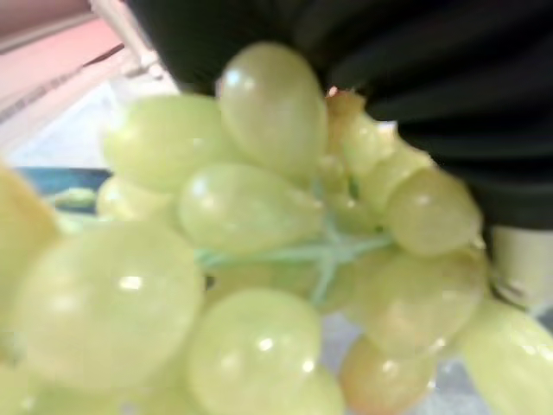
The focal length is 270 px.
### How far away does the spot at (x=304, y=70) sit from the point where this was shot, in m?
Approx. 0.062 meters.

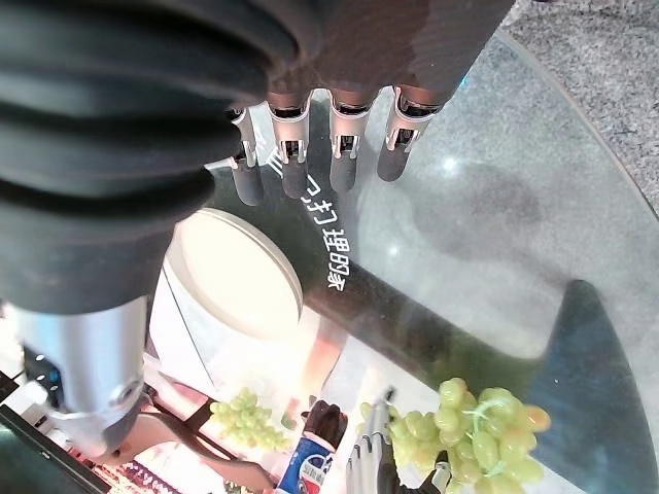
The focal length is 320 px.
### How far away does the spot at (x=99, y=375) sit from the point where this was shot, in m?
Approx. 0.066 meters.

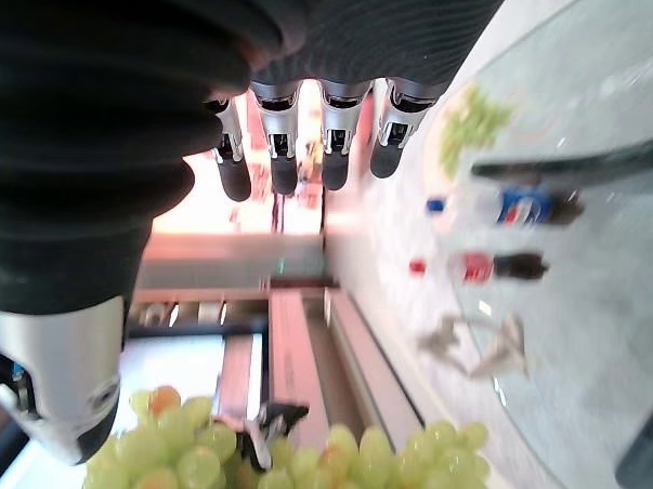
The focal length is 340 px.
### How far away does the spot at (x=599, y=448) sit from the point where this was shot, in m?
Approx. 0.508 meters.

